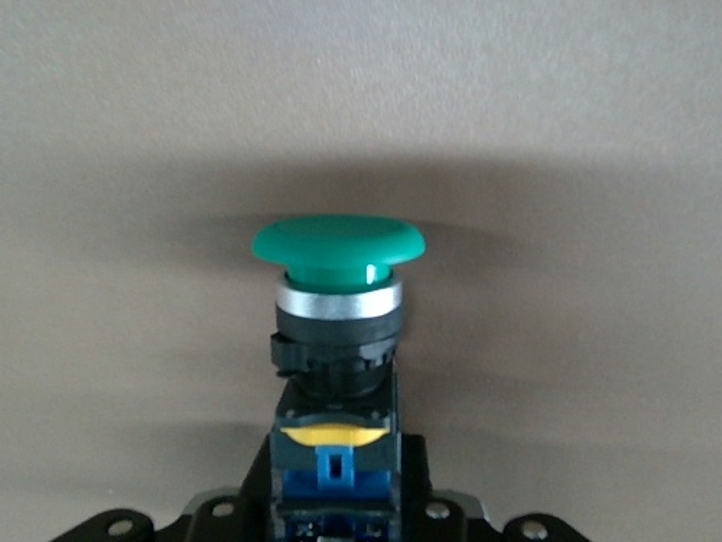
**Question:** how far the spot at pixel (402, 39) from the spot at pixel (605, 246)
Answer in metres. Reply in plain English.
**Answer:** The Euclidean distance from the spot at pixel (402, 39) to the spot at pixel (605, 246) measures 0.072 metres.

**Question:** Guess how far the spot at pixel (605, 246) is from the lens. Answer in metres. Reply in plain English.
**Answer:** The spot at pixel (605, 246) appears at a camera distance of 0.140 metres.

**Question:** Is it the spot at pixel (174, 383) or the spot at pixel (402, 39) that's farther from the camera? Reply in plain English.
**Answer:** In this photo, of the spot at pixel (174, 383) and the spot at pixel (402, 39), the more distant one is the spot at pixel (174, 383).

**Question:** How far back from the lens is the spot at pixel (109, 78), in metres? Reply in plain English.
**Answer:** Measured from the camera, the spot at pixel (109, 78) is 0.145 metres away.

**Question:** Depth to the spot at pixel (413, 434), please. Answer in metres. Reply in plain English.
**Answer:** The picture puts the spot at pixel (413, 434) at a depth of 0.159 metres.

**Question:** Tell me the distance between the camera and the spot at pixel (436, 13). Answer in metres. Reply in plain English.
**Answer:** From the lens, the spot at pixel (436, 13) is about 0.131 metres away.

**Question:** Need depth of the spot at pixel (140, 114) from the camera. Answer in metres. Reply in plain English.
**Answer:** The camera is separated from the spot at pixel (140, 114) by 0.146 metres.

